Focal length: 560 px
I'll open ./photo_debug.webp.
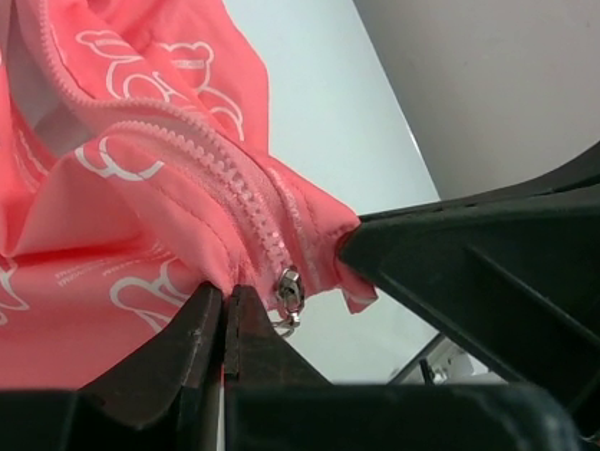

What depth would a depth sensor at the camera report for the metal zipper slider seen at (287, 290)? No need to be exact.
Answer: 16 cm.
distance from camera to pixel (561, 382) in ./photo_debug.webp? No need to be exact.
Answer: 17 cm.
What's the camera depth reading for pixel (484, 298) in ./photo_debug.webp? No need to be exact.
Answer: 17 cm.
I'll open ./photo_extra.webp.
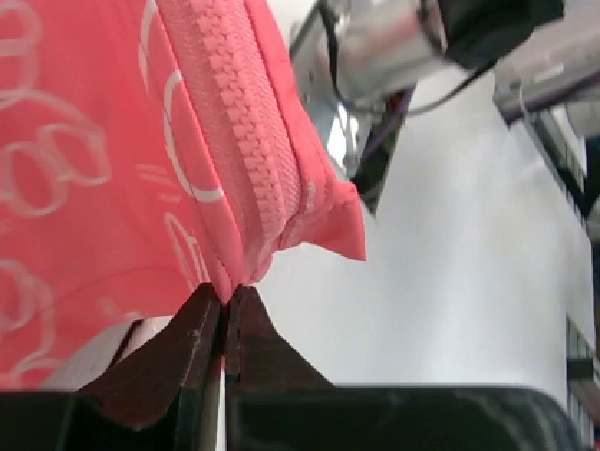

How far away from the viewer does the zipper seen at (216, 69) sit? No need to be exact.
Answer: 12 cm.
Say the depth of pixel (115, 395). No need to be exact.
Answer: 7 cm.
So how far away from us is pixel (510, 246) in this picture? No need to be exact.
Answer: 64 cm.
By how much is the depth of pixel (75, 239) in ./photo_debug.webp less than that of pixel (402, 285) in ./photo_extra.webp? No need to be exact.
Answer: 28 cm.
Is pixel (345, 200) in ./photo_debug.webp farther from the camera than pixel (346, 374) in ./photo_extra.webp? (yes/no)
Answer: Yes.
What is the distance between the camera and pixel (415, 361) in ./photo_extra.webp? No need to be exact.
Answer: 42 cm.
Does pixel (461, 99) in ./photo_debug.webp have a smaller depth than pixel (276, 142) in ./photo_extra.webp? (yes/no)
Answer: No.
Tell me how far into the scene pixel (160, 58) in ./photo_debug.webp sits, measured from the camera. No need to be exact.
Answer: 30 cm.
